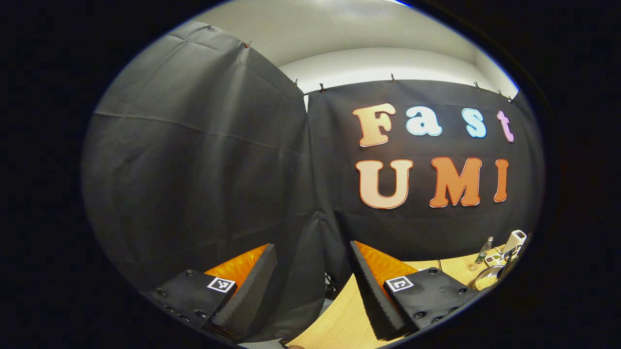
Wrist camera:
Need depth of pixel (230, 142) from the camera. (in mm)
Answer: Looks like 452 millimeters.
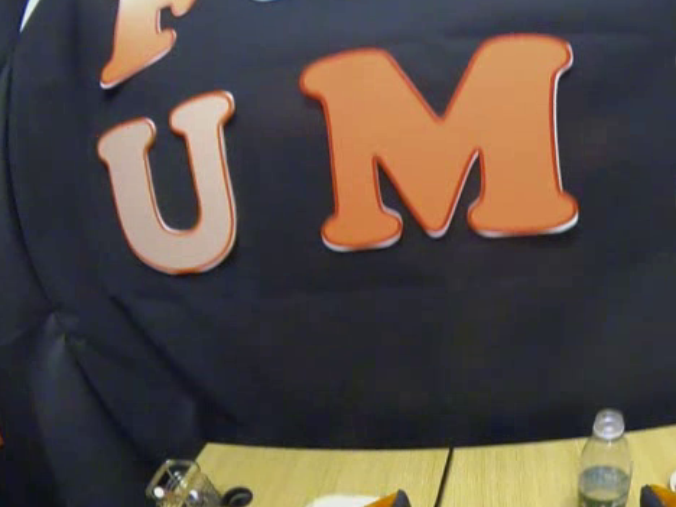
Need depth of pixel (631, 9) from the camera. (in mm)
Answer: Looks like 405 millimeters.
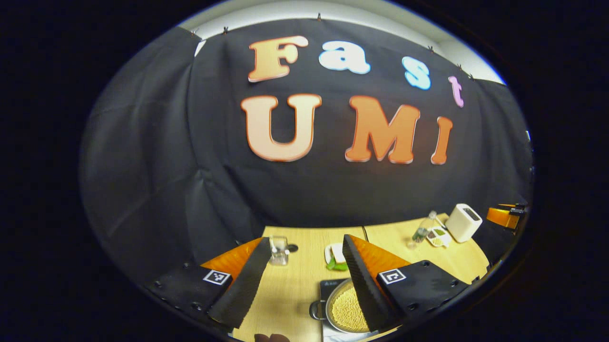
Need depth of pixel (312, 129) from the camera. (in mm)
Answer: Looks like 578 millimeters.
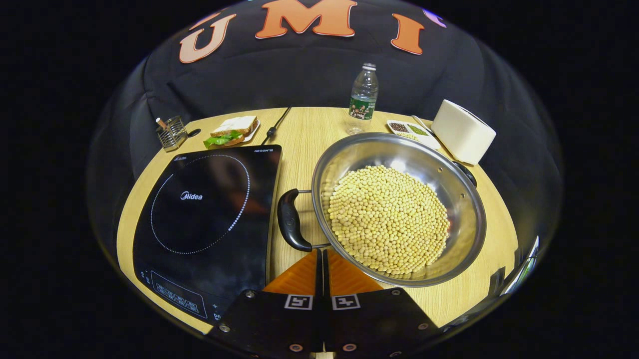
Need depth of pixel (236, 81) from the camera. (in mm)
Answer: Looks like 440 millimeters.
